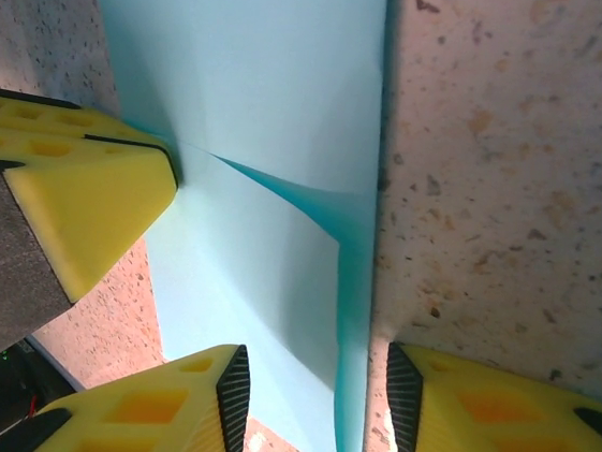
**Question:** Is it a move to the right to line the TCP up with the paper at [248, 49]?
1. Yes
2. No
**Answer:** 2. No

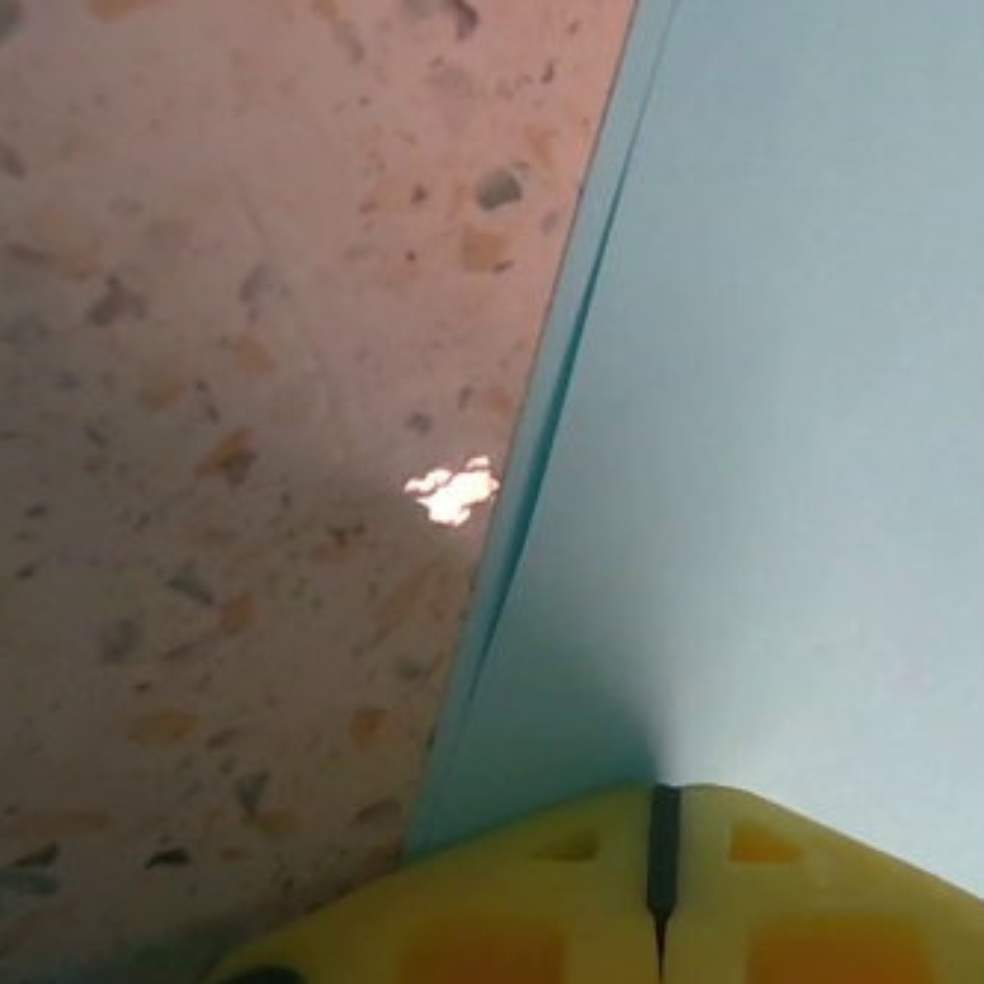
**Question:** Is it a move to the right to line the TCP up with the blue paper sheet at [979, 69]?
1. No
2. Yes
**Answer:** 2. Yes

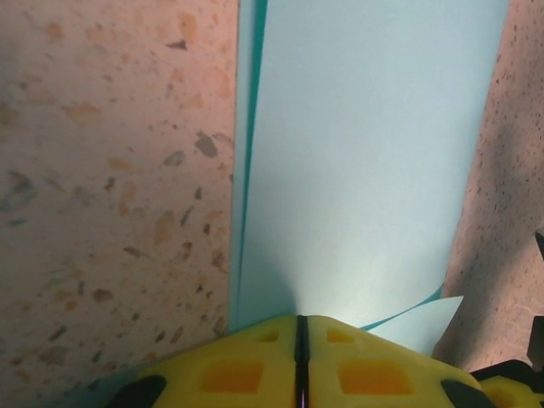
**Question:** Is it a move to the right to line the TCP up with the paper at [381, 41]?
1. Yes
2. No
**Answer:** 1. Yes

